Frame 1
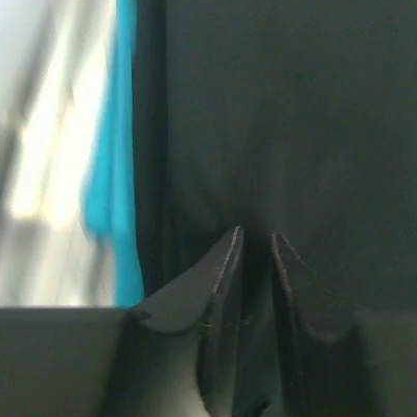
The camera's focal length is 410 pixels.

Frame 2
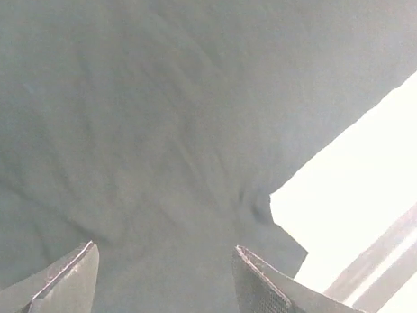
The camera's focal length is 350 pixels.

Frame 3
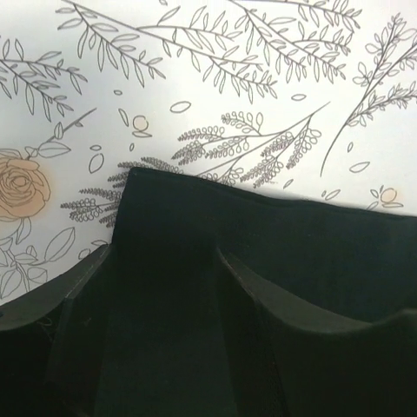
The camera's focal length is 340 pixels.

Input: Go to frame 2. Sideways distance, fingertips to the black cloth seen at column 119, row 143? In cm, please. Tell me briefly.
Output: Around 3.8 cm left.
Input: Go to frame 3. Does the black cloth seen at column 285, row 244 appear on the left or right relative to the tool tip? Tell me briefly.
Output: The answer is right.
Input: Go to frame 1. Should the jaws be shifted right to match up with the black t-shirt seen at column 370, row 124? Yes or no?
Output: yes
